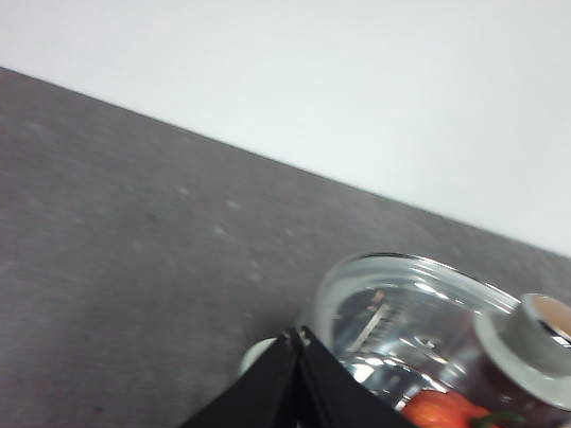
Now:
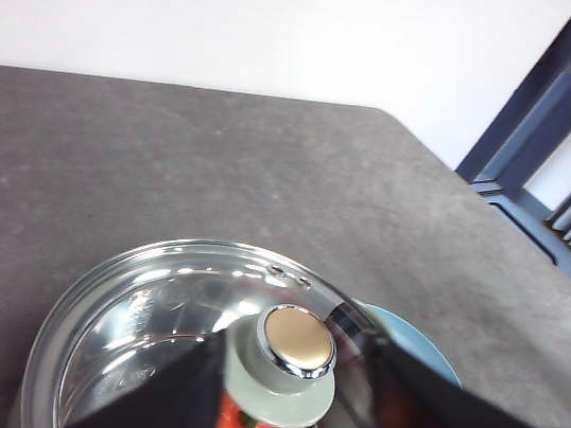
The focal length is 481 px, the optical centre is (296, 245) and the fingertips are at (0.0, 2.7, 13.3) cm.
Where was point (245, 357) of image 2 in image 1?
[506, 338]
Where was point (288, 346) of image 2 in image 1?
[556, 321]
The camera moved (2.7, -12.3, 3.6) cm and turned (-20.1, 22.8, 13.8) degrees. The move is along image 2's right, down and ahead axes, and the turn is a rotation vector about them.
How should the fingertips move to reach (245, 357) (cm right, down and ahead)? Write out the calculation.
Same point in image 1: (506, 338)
Lens distortion: small
Corrected for the turn = (506, 338) rotated by (20.1, -22.8, -13.8) degrees = (298, 140)
Shift in y = 140 − 357 = -217 px
Pixels from centre = 140 − 245 = -105 px
Depth = (focal length × move down − pixels from centre × move ahead) ÷ shift = (481 × (-12.3) − (-105) × 3.6) ÷ (-217) = (-5916.3 − (-378)) ÷ (-217) = -5538.3 ÷ (-217) = 25.5 cm
Right of the camera = (x − centre x) × depth ÷ focal length = (245 − 296) × 25.5 ÷ 481 = -2.7 cm
Down from the camera = (y − centre y) × depth ÷ focal length = (357 − 245) × 25.5 ÷ 481 = 5.9 cm
From the fingertips = (right, down, depth) − fingertips = (-2.7, 5.9, 25.5) − (0.0, 2.7, 13.3) = (-2.7, 3.2, 12.2) cm
Between the fingers? no
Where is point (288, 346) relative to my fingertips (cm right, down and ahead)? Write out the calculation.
Same point in image 1: (556, 321)
Lens distortion: small
Corrected for the turn = (556, 321) rotated by (20.1, -22.8, -13.8) degrees = (336, 114)
Shift in y = 114 − 346 = -232 px
Pixels from centre = 114 − 245 = -131 px
Depth = (focal length × move down − pixels from centre × move ahead) ÷ shift = (481 × (-12.3) − (-131) × 3.6) ÷ (-232) = (-5916.3 − (-471.6)) ÷ (-232) = -5444.7 ÷ (-232) = 23.5 cm
Right of the camera = (x − centre x) × depth ÷ focal length = (288 − 296) × 23.5 ÷ 481 = -0.4 cm
Down from the camera = (y − centre y) × depth ÷ focal length = (346 − 245) × 23.5 ÷ 481 = 4.9 cm
From the fingertips = (right, down, depth) − fingertips = (-0.4, 4.9, 23.5) − (0.0, 2.7, 13.3) = (-0.4, 2.2, 10.2) cm
Between the fingers? no
